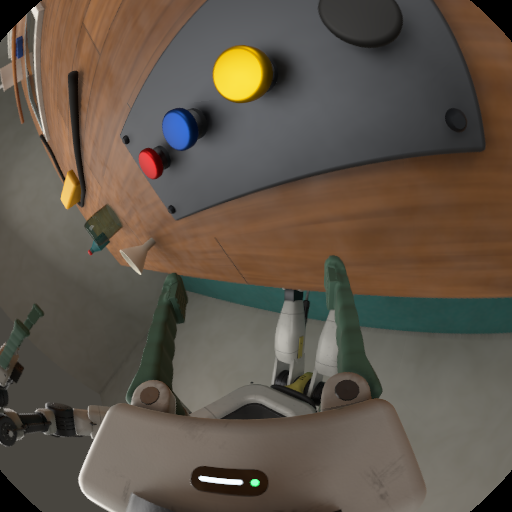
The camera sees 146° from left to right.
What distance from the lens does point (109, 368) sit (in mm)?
2706

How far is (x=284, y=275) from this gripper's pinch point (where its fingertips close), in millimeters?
139

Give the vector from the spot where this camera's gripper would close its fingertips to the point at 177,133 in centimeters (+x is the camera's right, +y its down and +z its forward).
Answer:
(-7.2, -13.9, -1.8)

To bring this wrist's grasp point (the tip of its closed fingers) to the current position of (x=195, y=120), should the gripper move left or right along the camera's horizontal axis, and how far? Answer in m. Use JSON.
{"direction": "left", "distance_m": 0.053}

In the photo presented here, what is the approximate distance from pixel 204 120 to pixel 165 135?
0.04 meters

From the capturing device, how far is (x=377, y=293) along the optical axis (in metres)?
0.22

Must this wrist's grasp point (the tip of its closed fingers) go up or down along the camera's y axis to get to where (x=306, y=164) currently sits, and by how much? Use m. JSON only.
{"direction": "up", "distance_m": 0.097}

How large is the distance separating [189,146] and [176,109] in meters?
0.04

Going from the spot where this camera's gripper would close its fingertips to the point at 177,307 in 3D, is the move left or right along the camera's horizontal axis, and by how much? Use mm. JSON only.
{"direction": "left", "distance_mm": 57}

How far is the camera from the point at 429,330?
3.788ft

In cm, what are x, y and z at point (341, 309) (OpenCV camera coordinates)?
(4.9, 3.1, 10.6)

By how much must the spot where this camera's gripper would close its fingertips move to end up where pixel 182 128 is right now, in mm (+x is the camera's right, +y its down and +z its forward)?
(-65, -139, -25)

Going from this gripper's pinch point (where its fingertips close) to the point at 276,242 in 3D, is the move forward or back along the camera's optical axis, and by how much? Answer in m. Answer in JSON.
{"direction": "forward", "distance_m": 0.088}

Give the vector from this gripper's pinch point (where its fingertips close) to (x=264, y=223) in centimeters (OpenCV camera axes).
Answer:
(1.3, -6.2, 7.5)

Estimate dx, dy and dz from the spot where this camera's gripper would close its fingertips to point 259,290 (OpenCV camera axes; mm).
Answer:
(41, 353, 1988)

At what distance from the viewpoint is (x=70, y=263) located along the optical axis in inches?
94.12

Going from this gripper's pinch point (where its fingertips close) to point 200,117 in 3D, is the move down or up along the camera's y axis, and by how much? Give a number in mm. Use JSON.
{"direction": "up", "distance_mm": 156}

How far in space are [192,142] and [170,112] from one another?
0.128 feet

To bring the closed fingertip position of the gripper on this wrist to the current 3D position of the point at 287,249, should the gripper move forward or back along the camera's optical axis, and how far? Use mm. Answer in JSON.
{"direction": "forward", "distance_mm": 86}

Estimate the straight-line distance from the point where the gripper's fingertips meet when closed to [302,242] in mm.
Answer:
94
